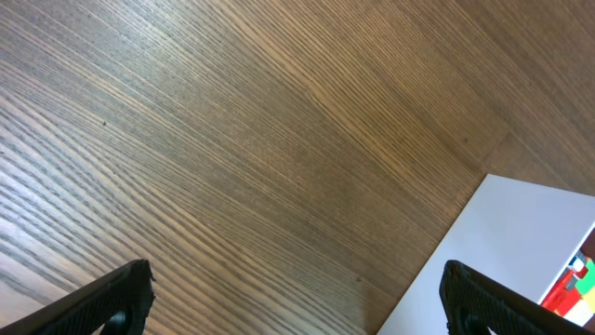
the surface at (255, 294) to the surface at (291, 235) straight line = 56 millimeters.
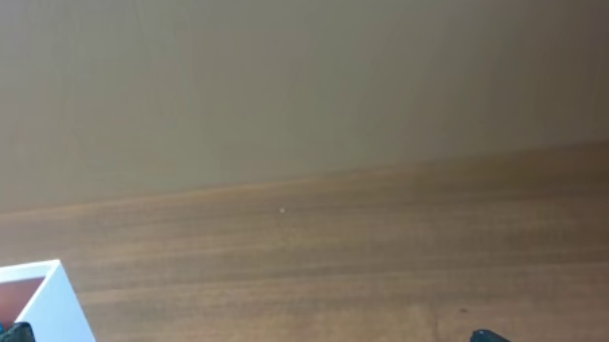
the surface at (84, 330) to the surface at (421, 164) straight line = 471 millimeters.
